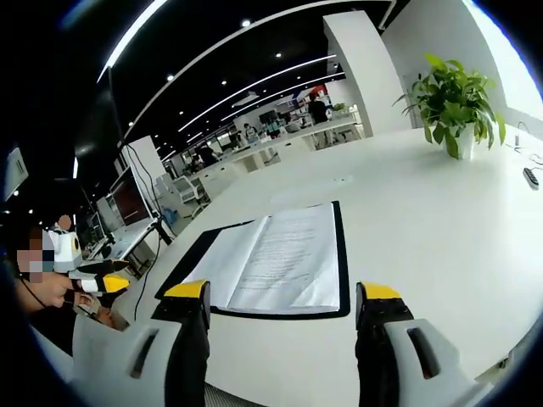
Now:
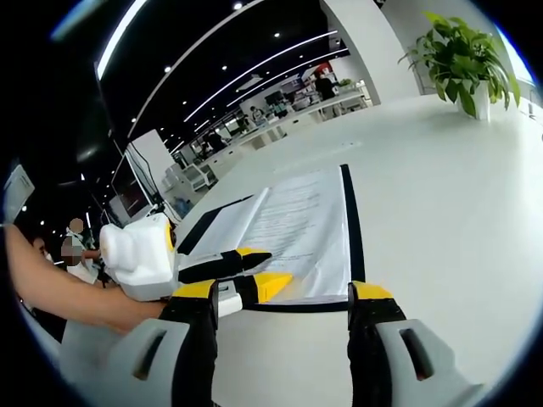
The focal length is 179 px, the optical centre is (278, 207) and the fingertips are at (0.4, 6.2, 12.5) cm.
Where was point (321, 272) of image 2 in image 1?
[317, 288]
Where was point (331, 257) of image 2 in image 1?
[325, 277]
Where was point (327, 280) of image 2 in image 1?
[322, 294]
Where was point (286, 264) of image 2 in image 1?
[288, 282]
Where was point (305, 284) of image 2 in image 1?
[304, 296]
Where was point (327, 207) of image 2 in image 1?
[321, 240]
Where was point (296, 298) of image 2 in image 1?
[296, 307]
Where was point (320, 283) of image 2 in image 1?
[317, 296]
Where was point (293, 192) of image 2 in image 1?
[292, 223]
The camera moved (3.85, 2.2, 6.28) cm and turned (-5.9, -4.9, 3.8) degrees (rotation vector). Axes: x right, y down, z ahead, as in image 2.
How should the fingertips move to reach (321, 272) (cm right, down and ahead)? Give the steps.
Same point in image 1: (317, 288)
Lens distortion: too large to triangulate
Estimated depth: about 17.8 cm
Right of the camera: about 4.5 cm
Down from the camera: about 7.0 cm
Offset = (right, down, depth) - fingertips = (4.5, 7.0, 17.8) - (0.4, 6.2, 12.5) = (4.1, 0.8, 5.3) cm
Is that point where the fingertips would close? no
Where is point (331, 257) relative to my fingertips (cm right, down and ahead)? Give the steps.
Same point in image 1: (325, 277)
Lens distortion: too large to triangulate
Estimated depth: about 18.8 cm
Right of the camera: about 5.8 cm
Down from the camera: about 5.6 cm
Offset = (right, down, depth) - fingertips = (5.8, 5.6, 18.8) - (0.4, 6.2, 12.5) = (5.4, -0.6, 6.3) cm
Is that point where the fingertips would close? no
